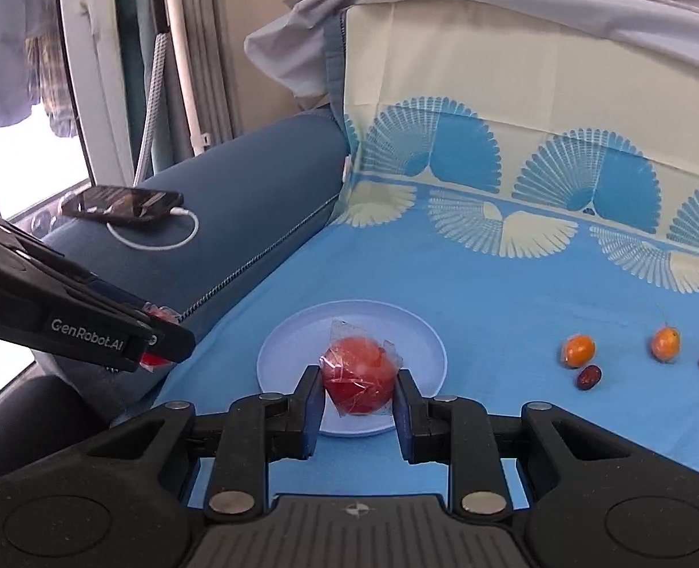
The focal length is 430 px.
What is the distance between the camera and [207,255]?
51.3 cm

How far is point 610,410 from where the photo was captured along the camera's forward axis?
37.2 cm

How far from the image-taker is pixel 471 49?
0.65m

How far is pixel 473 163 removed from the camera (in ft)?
2.38

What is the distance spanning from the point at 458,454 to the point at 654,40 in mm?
759

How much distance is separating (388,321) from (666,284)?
0.44m

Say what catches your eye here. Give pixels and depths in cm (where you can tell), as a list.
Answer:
- white cable (141, 247)
- plate (277, 358): 46.4 cm
- phone (123, 204): 46.3 cm

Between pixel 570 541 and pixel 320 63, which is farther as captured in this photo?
pixel 320 63

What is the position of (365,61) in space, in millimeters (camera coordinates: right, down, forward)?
(28, -426, 743)

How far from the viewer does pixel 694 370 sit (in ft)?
1.28

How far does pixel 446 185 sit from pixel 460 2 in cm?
34.6

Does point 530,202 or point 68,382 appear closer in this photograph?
point 68,382

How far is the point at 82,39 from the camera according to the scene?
87.7 centimetres

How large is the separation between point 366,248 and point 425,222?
12.7cm

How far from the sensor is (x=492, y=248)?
65.5 cm

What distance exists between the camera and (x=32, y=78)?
4.892 feet

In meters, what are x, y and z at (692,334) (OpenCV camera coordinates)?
(0.460, 0.070, 0.437)

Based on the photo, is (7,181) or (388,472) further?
(7,181)
